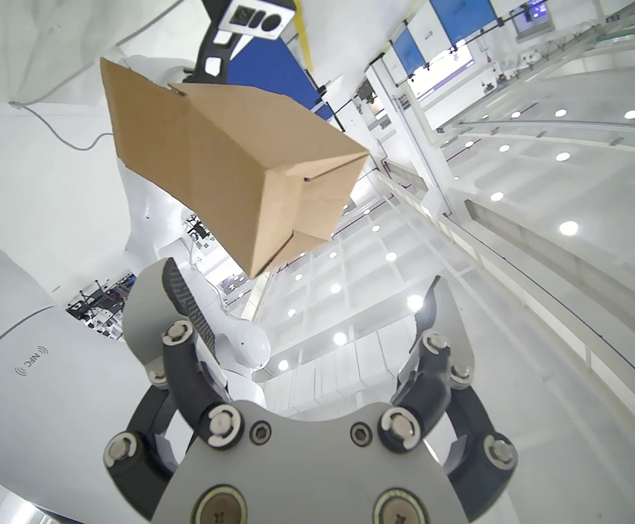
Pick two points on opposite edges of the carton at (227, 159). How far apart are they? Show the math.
Physical span ~ 17.8 cm
Opposite edges: (101, 74), (333, 230)
Span in the image = sqrt((333 - 101)**2 + (230 - 74)**2) = 280 px
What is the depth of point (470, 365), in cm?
8.0
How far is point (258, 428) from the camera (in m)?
0.06
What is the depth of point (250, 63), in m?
0.90
